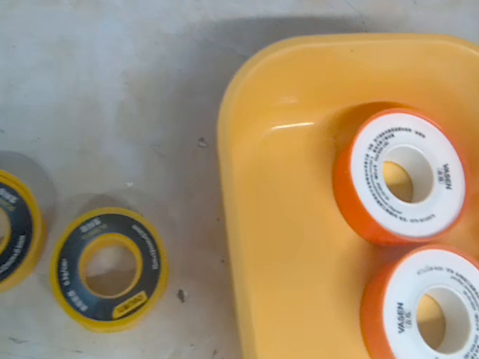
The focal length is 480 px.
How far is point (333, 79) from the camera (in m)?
0.25
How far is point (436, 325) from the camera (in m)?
0.25
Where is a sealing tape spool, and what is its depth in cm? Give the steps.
Position in the image: (401, 138)
Opposite edges: (391, 109), (406, 243)
Apparent span = √((406 − 391)² + (243 − 109)²) = 135 px
True span ≈ 6.9 cm
Depth = focal length × true span / apparent span = 480 × 6.9 / 135 = 24.5 cm
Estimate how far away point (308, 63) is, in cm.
23.1
